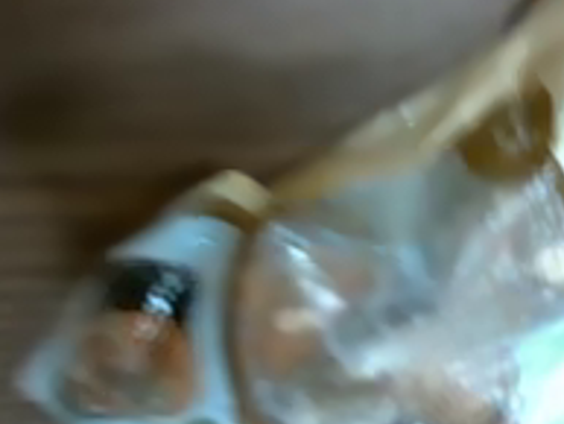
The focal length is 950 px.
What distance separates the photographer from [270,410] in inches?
8.14

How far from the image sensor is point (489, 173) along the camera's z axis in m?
0.196

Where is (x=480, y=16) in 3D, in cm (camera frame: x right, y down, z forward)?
(4.4, -4.3, 21.1)

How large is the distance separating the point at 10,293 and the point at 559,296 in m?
0.124

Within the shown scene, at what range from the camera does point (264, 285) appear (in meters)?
0.200

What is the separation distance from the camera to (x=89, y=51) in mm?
213

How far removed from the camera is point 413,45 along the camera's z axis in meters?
0.213

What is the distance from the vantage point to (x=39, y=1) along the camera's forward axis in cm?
21.0

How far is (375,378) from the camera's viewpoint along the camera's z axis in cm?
20.5

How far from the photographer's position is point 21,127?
8.58 inches

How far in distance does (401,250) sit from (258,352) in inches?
1.47

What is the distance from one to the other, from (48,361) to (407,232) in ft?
0.255

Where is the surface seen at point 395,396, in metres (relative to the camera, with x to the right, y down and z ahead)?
(0.025, 0.041, 0.207)

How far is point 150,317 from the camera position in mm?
198

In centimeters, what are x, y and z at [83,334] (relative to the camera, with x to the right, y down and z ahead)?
(-3.9, 2.5, 20.1)

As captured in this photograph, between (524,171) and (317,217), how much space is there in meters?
0.045
